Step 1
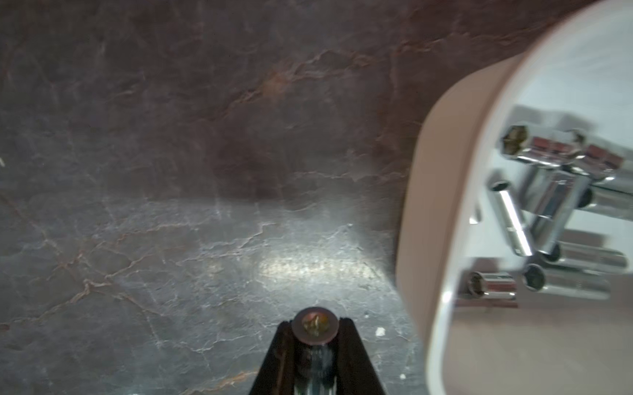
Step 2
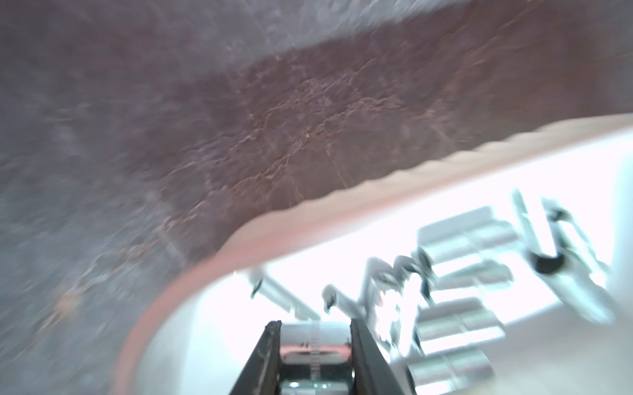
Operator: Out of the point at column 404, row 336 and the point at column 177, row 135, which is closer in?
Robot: point at column 177, row 135
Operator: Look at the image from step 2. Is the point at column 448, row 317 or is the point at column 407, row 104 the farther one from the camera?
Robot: point at column 448, row 317
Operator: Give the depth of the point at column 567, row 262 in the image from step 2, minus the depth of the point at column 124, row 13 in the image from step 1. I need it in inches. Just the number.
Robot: 0.8
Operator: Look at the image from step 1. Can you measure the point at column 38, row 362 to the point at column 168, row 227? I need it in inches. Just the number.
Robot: 4.8
